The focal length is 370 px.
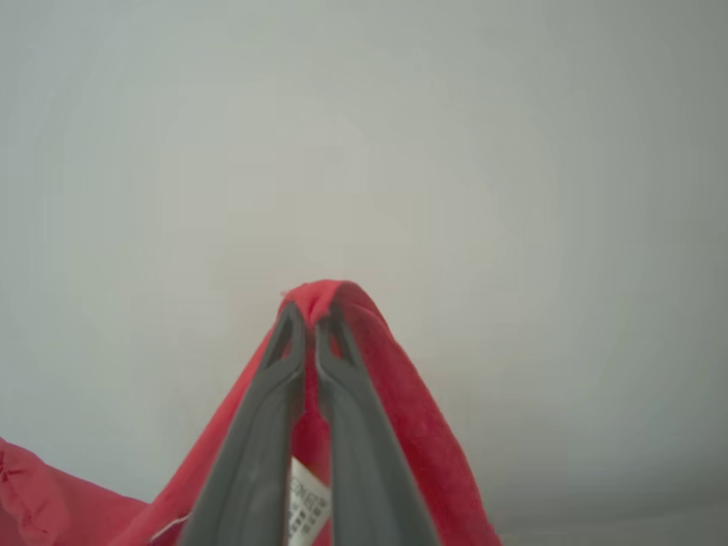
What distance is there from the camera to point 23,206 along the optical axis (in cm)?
48.8

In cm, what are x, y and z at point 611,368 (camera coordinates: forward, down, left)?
(40.0, 9.9, -25.6)

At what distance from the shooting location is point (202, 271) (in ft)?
1.506

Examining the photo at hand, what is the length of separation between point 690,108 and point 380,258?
29.4 centimetres

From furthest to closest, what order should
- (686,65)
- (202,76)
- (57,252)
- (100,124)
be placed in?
(57,252) > (100,124) > (202,76) > (686,65)

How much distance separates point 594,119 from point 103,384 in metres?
0.717

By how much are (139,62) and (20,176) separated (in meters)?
0.262

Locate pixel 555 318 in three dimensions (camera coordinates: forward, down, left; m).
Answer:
(0.399, 0.047, -0.196)

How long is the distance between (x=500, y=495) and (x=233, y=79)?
57.4cm

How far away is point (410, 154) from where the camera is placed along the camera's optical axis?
0.385 meters

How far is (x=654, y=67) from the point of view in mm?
333

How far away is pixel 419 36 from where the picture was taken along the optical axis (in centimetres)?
35.4

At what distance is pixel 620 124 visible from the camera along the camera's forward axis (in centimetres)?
34.9

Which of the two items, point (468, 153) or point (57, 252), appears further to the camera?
point (57, 252)

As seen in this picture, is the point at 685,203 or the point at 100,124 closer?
the point at 685,203

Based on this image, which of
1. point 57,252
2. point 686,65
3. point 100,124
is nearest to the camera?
point 686,65

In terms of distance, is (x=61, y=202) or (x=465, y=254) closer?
(x=465, y=254)

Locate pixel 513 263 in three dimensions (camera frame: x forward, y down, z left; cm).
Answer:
(39.4, -0.9, -15.0)

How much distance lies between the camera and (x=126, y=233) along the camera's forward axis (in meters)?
0.465

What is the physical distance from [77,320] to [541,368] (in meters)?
0.639

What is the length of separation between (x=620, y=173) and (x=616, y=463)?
31.4cm

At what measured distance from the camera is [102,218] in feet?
1.533

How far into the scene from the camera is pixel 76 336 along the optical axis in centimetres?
52.8
